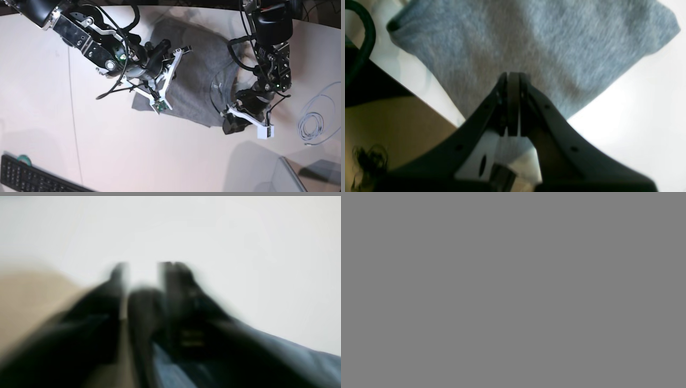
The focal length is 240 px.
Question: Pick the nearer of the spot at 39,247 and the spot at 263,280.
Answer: The spot at 39,247

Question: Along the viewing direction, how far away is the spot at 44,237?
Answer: 5.9 in

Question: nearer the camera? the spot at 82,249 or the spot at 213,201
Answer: The spot at 82,249

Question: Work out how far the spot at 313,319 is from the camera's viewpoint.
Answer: 10.2 in

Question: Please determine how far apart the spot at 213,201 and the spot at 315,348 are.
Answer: 6.8 in

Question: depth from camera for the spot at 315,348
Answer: 9.6 in

